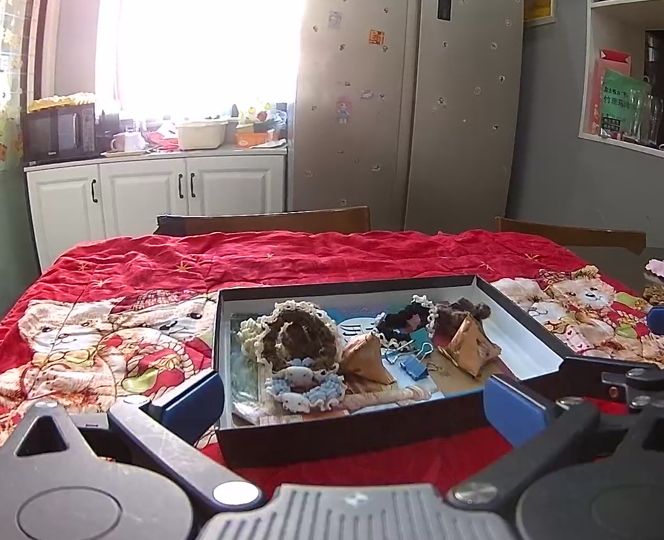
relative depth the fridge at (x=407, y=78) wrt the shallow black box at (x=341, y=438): 113.8 cm
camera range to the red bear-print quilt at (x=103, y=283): 52.0 cm
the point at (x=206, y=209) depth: 184.2 cm
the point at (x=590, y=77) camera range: 114.3 cm
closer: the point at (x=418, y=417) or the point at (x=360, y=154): the point at (x=418, y=417)
